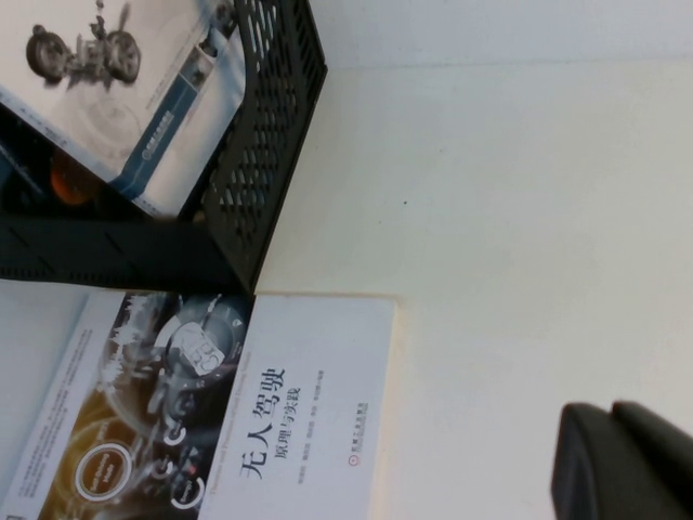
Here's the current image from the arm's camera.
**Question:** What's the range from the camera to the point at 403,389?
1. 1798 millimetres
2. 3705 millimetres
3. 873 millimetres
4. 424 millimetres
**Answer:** 4

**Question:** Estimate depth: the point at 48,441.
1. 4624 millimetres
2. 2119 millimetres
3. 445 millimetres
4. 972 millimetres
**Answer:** 3

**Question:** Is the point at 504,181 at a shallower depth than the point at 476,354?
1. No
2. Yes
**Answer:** 1

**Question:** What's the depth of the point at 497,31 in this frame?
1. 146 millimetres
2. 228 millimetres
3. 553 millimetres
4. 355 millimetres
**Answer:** 3

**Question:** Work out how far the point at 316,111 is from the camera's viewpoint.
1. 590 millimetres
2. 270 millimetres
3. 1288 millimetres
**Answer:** 1

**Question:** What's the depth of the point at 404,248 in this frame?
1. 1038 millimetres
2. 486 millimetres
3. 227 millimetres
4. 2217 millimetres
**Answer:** 2

